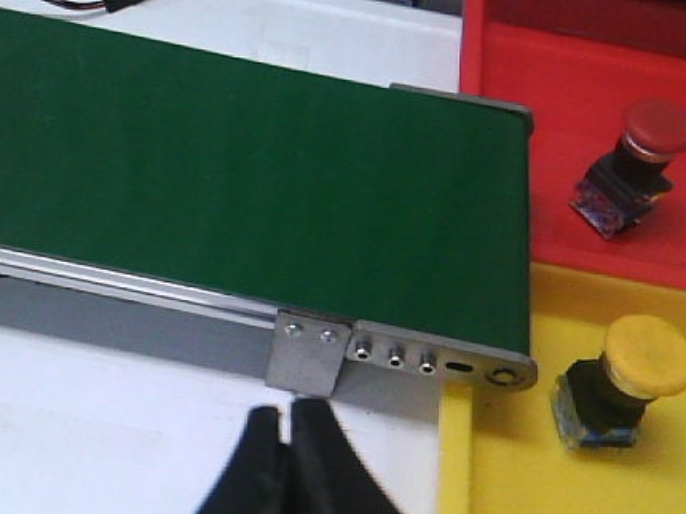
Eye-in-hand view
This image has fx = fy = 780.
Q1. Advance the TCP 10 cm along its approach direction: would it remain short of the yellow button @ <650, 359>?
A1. Yes.

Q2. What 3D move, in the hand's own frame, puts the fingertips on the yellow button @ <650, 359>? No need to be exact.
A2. Move the gripper 0.15 m right, 0.09 m down and 0.20 m forward.

